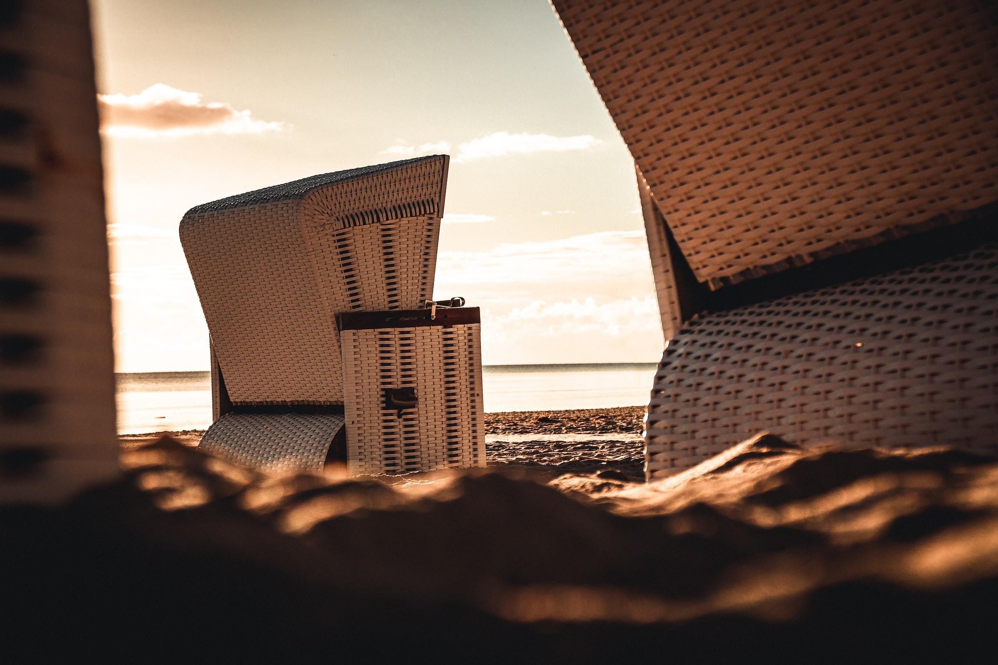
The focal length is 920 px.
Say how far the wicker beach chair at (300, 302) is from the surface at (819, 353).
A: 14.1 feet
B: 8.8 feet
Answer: B
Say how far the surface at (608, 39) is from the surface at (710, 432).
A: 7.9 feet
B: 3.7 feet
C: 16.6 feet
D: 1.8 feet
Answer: B
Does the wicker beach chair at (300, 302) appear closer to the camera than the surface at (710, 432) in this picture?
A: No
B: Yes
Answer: A
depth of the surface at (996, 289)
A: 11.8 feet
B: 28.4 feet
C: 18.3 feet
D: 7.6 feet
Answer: D
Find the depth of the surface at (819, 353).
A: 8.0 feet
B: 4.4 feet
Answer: A
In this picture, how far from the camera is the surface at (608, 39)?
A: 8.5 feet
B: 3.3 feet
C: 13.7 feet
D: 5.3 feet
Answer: A
